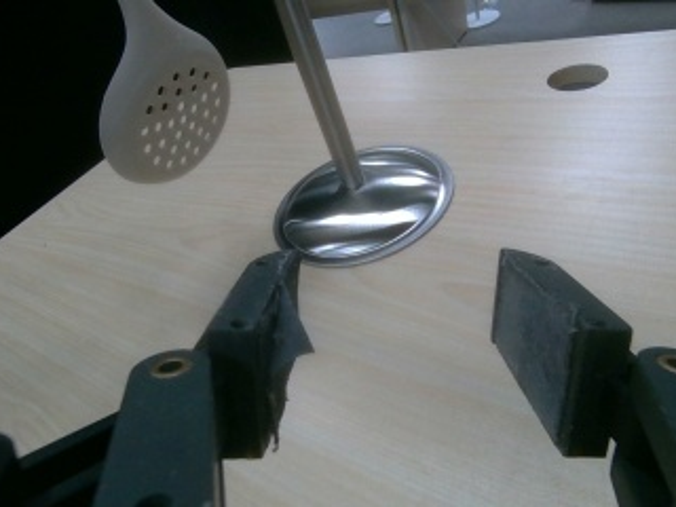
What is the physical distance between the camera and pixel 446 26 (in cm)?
190.5

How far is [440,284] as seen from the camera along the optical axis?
0.282 metres

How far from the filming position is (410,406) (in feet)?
0.763

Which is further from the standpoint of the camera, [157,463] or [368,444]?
[368,444]

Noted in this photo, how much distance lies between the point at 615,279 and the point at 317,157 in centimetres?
27.9

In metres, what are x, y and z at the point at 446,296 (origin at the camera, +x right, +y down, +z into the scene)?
(0.065, 0.026, 0.274)

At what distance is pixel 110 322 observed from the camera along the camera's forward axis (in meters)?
0.360

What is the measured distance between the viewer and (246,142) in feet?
1.673

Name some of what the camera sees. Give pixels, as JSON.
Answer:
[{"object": "spoon", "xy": [165, 102]}]

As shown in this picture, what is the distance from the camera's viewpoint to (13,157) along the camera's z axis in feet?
3.300

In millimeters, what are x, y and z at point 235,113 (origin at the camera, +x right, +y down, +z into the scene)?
(-128, -177, 582)

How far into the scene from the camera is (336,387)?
0.255m

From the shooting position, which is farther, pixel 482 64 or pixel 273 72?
pixel 273 72

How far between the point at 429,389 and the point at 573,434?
0.168 m

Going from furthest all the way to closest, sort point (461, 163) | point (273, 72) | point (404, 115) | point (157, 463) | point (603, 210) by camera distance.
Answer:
point (273, 72), point (404, 115), point (461, 163), point (603, 210), point (157, 463)

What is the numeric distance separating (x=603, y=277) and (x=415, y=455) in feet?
0.463

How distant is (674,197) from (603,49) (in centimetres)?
21.7

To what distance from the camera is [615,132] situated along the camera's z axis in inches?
12.91
